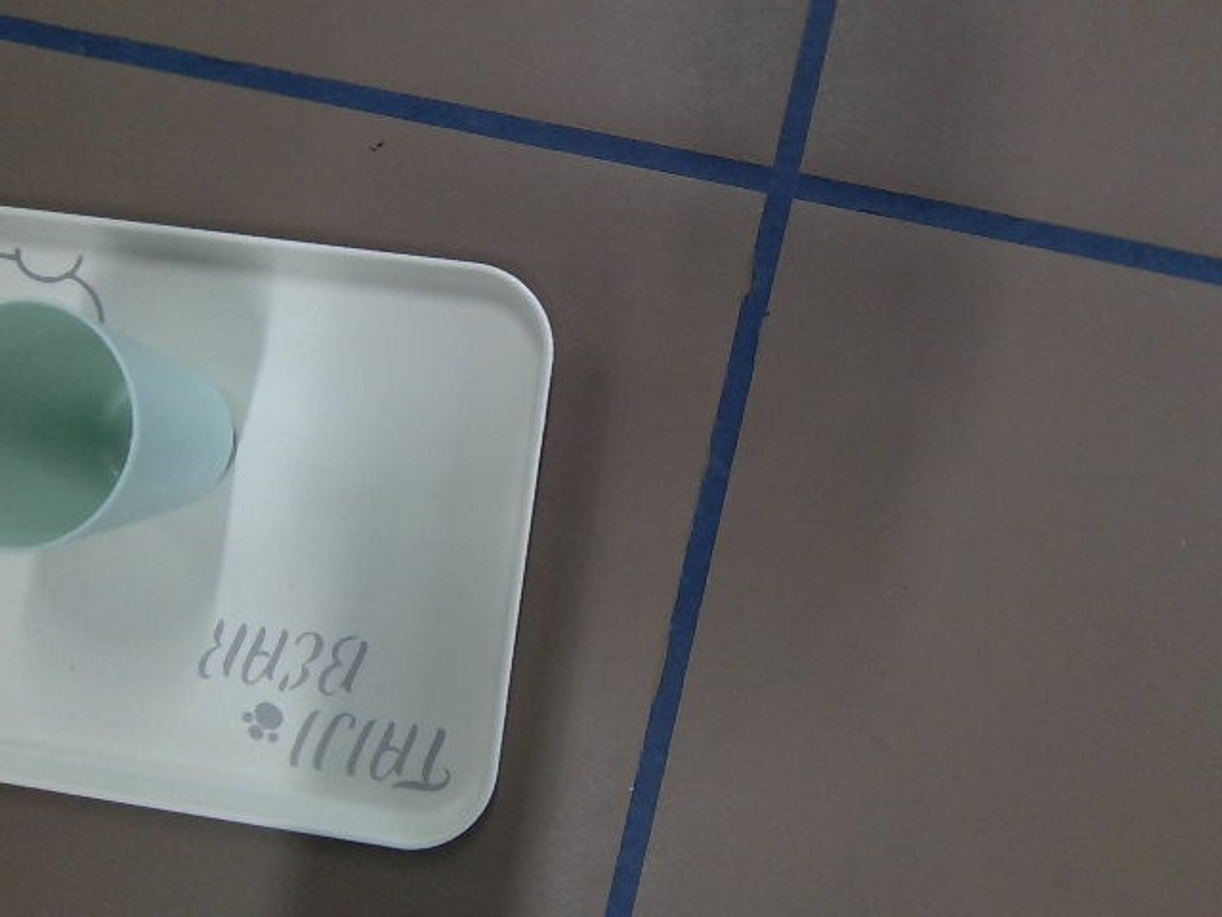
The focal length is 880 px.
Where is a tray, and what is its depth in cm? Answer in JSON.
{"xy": [384, 575], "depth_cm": 34.5}
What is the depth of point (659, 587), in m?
0.341
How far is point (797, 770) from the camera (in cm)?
33.8
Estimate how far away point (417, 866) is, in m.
0.343
